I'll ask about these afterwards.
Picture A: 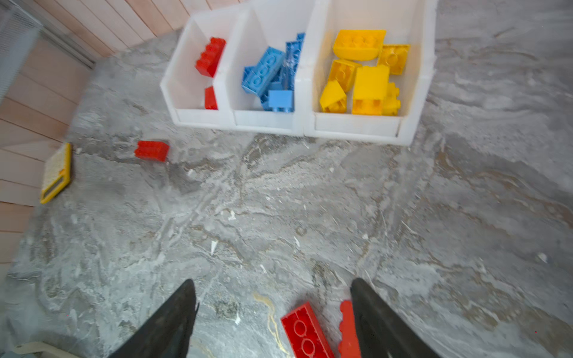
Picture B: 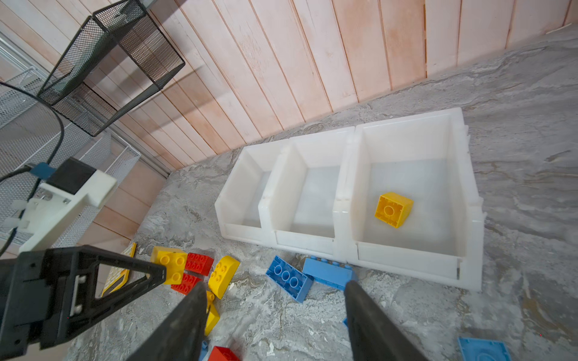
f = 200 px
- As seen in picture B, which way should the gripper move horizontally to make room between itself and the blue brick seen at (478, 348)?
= left
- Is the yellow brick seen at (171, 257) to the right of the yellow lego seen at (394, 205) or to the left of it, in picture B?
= left
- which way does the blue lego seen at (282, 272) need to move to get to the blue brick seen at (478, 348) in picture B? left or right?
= right
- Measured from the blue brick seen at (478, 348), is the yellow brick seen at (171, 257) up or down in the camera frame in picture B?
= up
